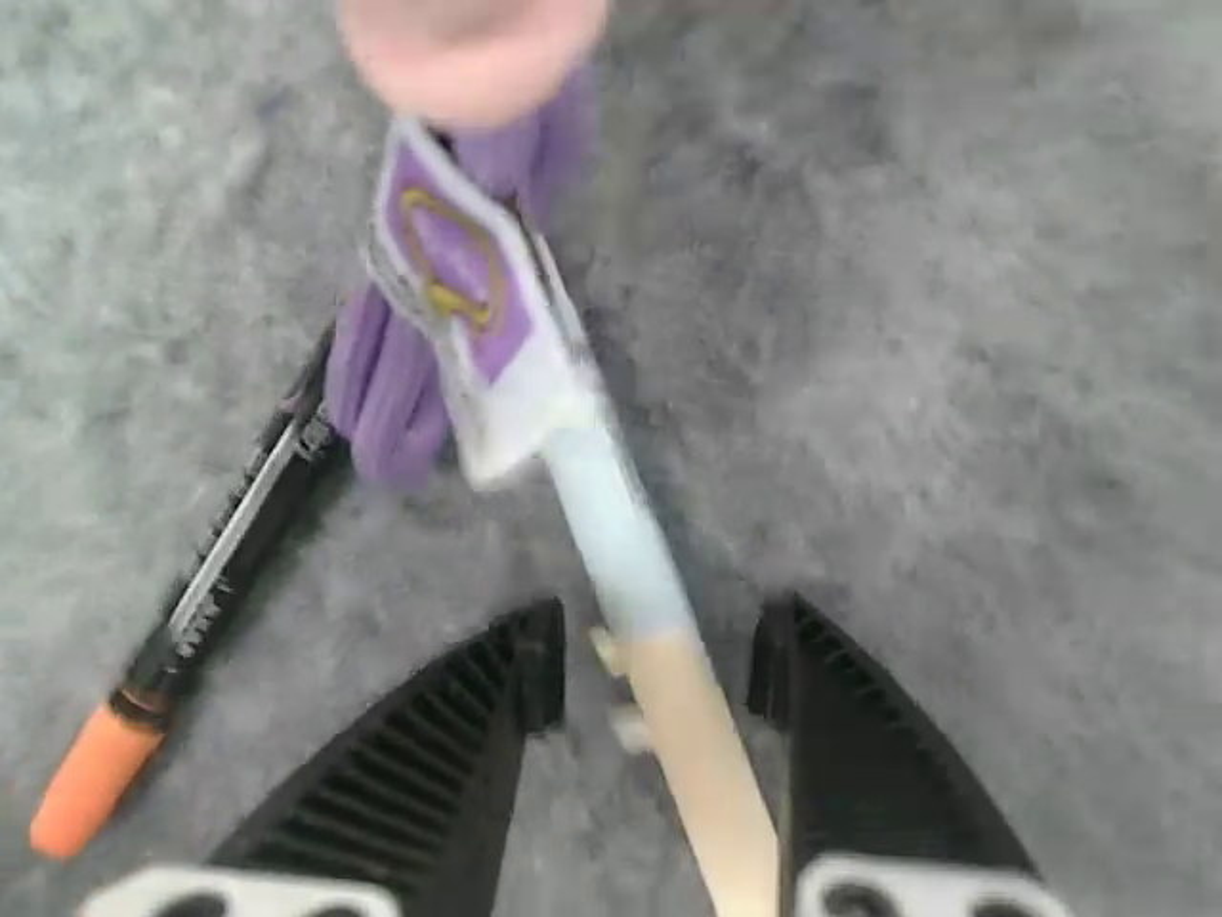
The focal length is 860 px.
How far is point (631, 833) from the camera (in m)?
0.134
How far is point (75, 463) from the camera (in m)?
0.139
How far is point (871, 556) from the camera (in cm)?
13.1
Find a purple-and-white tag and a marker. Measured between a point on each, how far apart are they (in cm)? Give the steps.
Purple-and-white tag: at (459, 287), depth ≈ 11.3 cm
Marker: at (209, 572), depth ≈ 13.1 cm
Gap in the image plane ≈ 5.7 cm
Depth gap = 13.1 - 11.3 = 1.8 cm
Total distance = sqrt(gap in the image plane^2 + depth gap^2) = sqrt(5.7^2 + 1.8^2) = 6.0 cm
